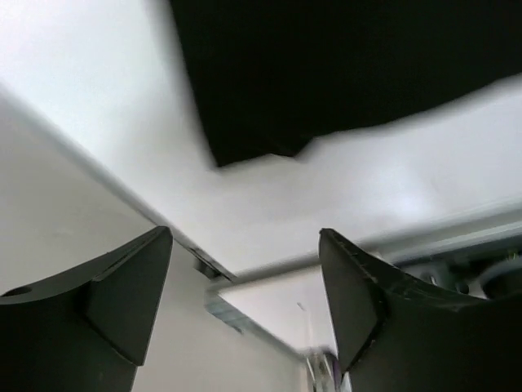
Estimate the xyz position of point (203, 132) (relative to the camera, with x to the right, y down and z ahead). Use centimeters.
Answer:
(-3.4, -4.4, 21.1)

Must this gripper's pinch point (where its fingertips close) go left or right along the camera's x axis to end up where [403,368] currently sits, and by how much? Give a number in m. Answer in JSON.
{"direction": "right", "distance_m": 0.037}

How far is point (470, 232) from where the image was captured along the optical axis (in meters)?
0.28

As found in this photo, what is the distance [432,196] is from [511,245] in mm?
100

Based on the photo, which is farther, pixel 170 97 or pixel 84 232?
pixel 84 232

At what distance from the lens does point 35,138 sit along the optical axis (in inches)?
9.82

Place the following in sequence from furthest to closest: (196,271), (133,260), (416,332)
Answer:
(196,271) → (133,260) → (416,332)

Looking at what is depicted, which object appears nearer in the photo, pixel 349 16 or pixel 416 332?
pixel 416 332

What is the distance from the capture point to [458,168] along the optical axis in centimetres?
22.5

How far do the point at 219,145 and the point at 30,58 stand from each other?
0.12 m

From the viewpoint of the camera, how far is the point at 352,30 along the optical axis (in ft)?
0.52

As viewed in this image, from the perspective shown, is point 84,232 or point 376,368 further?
point 84,232

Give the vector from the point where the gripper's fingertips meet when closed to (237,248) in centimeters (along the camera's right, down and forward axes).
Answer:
(-1.2, 3.2, 16.5)

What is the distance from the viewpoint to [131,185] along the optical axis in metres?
0.25

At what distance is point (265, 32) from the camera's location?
16.1 cm

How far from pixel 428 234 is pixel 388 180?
0.297 feet

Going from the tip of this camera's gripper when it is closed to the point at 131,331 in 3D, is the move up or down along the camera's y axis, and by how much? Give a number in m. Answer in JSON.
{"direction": "down", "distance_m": 0.028}

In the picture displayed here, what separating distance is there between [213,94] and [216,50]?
27mm

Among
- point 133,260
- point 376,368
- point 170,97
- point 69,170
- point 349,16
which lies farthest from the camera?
point 69,170

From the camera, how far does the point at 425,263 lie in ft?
1.01

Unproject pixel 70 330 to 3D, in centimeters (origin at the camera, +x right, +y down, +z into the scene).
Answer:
(-4.2, 3.0, 7.2)

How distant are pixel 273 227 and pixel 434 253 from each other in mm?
157

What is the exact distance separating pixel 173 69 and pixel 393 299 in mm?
163

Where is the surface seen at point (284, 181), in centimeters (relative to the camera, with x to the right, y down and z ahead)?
(2.3, -1.3, 24.2)

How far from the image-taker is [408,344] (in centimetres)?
6.3

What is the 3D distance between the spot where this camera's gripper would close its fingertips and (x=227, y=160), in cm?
9.2

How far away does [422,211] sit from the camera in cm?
26.2
